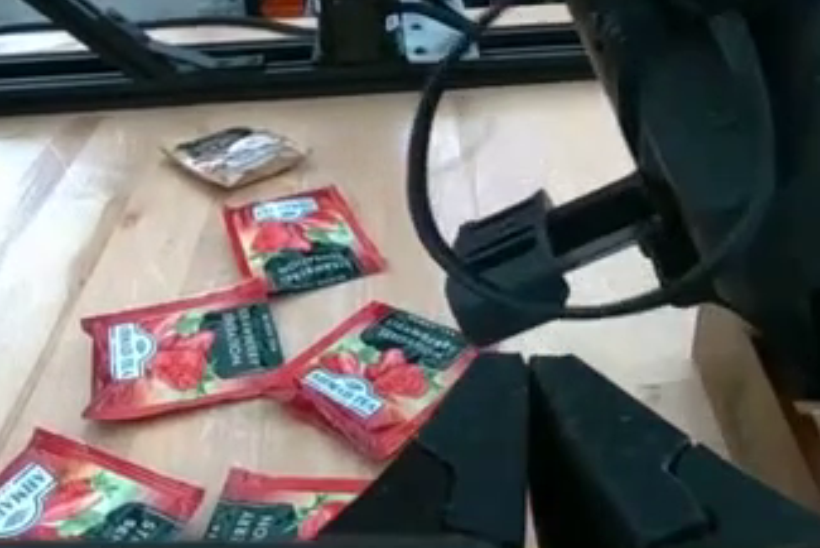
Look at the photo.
Before the grasp: does the red strawberry sachet near x=301, y=243 fit within a 12cm grip aperture?
Answer:
yep
